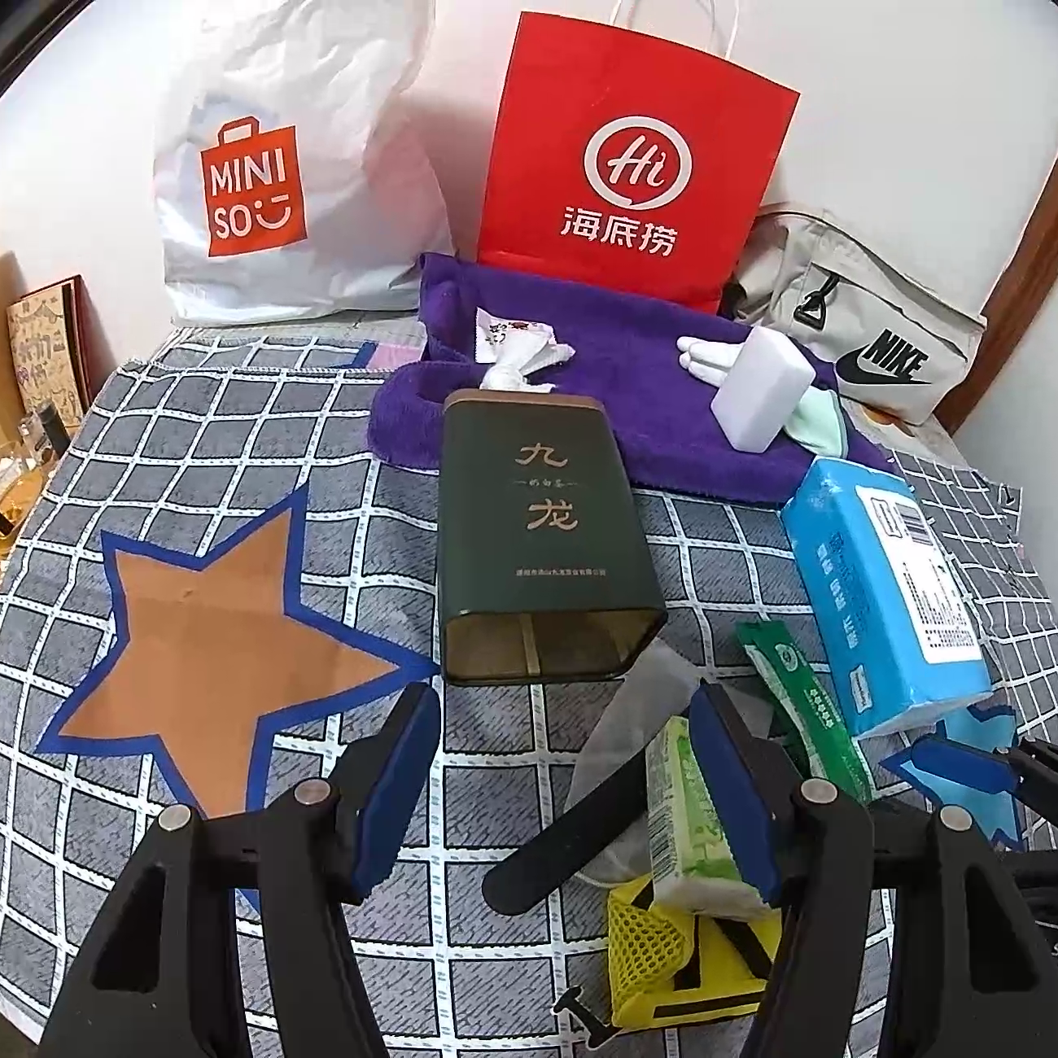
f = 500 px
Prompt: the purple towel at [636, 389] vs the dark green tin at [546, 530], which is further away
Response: The purple towel.

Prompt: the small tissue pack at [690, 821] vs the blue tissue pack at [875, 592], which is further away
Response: The blue tissue pack.

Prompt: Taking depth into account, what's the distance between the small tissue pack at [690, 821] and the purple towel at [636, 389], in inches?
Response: 11.5 in.

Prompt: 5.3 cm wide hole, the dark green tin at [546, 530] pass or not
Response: No.

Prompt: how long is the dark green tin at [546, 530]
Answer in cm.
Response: 13.0 cm.

